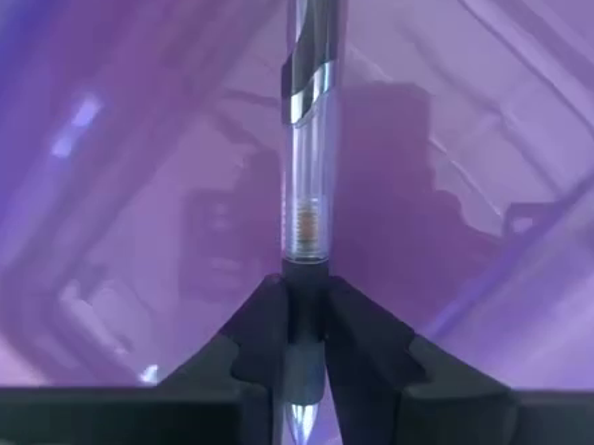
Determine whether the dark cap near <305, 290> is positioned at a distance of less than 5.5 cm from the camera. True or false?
false
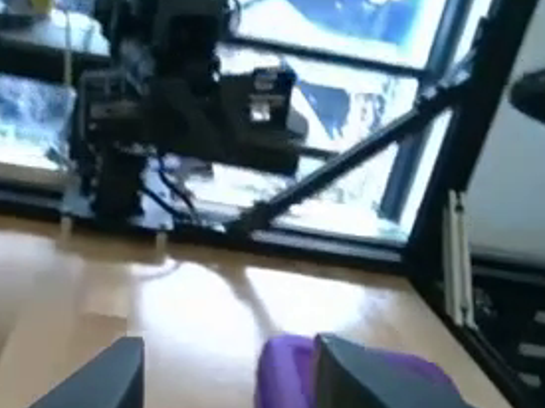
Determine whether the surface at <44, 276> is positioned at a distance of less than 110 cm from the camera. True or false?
true
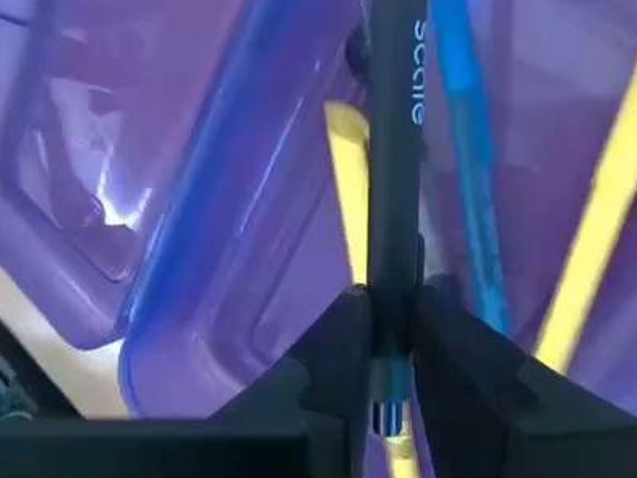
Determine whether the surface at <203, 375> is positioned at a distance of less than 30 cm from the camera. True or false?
true
